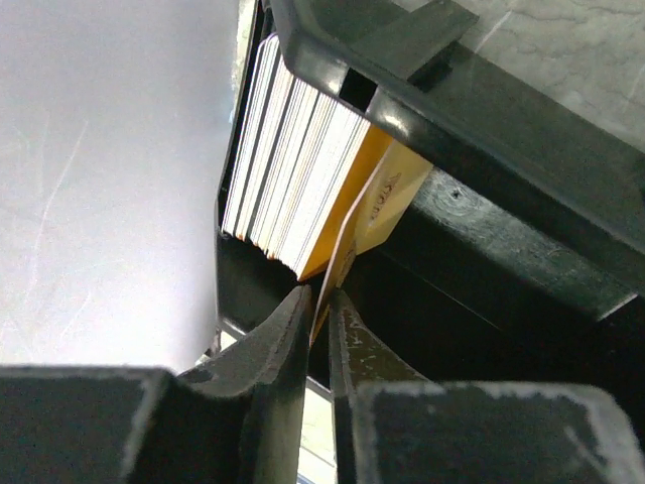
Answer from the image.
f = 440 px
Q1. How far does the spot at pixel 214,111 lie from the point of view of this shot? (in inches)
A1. 9.7 inches

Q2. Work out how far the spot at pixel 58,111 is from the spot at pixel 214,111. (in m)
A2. 0.092 metres

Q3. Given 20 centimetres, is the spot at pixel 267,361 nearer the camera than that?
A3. Yes

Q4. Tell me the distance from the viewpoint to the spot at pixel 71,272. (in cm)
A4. 21.2 centimetres

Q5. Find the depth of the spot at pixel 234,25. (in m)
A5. 0.226 metres

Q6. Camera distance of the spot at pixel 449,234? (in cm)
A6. 19.2 centimetres

